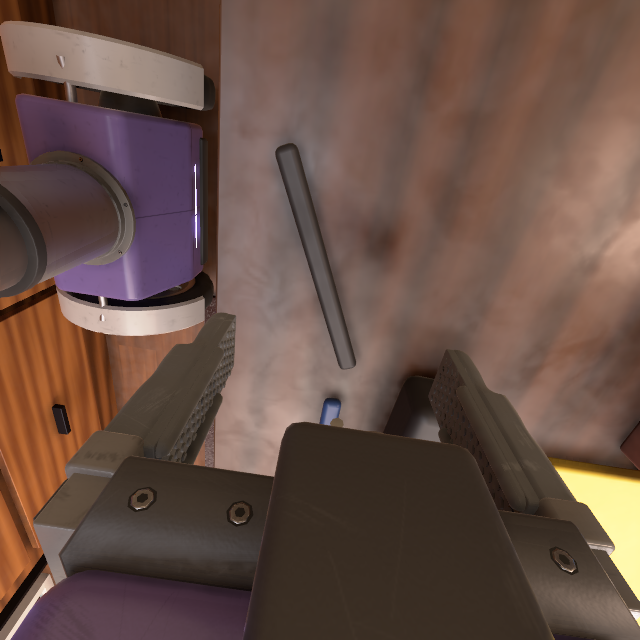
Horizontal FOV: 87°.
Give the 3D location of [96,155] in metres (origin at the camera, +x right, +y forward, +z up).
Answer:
(-0.376, 0.566, 0.276)

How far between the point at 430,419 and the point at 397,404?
42mm

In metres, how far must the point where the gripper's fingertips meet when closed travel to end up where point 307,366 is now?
0.114

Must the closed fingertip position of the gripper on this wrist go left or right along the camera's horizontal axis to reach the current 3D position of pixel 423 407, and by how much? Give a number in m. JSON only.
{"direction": "right", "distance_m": 0.062}

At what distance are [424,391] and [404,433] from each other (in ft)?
0.108

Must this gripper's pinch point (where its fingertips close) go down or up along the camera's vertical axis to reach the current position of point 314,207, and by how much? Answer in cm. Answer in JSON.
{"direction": "up", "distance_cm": 8.8}

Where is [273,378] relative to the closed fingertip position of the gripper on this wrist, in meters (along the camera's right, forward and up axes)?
(-0.046, 0.118, -0.031)

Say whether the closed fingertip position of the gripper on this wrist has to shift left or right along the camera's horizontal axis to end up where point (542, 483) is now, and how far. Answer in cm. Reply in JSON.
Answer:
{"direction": "right", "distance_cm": 5.2}

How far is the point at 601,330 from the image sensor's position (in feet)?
0.795

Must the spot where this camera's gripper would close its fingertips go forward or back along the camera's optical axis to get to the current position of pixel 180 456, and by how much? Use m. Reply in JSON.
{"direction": "back", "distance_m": 0.053}

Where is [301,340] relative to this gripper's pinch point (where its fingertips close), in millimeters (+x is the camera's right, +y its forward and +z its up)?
(-22, 100, 2)

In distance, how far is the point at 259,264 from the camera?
0.232 m

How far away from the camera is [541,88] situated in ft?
0.590

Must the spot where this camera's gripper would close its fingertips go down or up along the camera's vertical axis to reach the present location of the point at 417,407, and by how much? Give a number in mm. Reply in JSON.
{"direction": "down", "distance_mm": 43}

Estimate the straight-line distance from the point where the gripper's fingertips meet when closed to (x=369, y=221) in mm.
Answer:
102

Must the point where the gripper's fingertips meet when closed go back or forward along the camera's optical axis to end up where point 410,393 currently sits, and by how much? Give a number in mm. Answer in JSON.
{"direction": "forward", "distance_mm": 88}

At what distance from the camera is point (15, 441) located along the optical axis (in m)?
0.823

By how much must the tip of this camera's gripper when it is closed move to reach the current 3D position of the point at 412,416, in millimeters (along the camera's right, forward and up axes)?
(56, 74, -49)

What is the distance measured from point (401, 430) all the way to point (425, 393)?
32 mm

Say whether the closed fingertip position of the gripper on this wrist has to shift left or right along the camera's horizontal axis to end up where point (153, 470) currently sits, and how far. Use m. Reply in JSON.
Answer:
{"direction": "left", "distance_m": 0.041}
